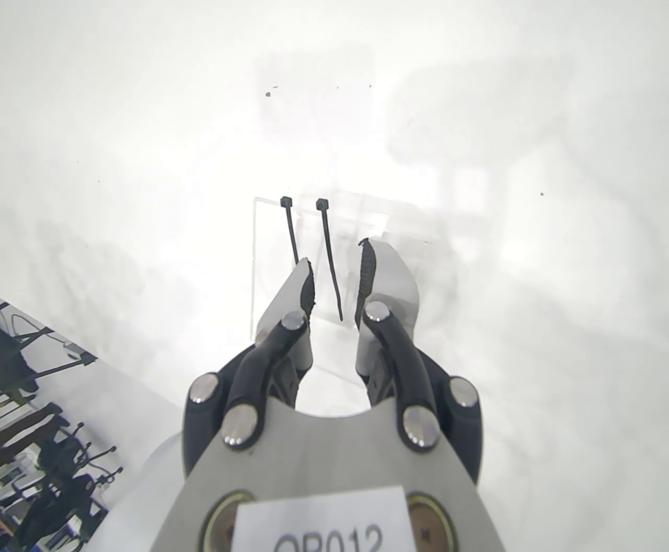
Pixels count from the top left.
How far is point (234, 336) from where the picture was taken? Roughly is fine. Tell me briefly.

220 millimeters, roughly.

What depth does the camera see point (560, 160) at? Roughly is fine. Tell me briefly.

Approximately 104 millimeters.

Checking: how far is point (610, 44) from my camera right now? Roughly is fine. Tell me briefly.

Depth: 85 millimeters.

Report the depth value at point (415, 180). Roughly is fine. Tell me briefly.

The camera is 125 millimeters from point (415, 180).

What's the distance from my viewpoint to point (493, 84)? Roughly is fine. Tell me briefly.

Close to 100 millimeters.

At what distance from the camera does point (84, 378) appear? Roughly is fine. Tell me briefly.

Maybe 2357 millimeters.

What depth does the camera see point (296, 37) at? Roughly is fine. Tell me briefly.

Close to 119 millimeters.

